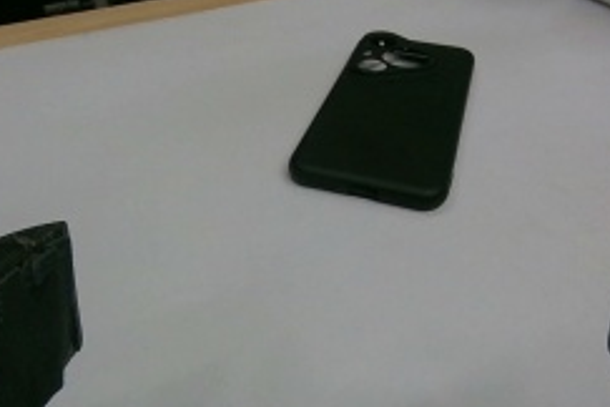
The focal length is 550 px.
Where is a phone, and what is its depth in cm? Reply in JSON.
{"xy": [377, 146], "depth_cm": 27.4}
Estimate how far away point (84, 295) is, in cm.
21.6
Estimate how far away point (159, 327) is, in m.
0.204
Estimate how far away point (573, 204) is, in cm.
25.7
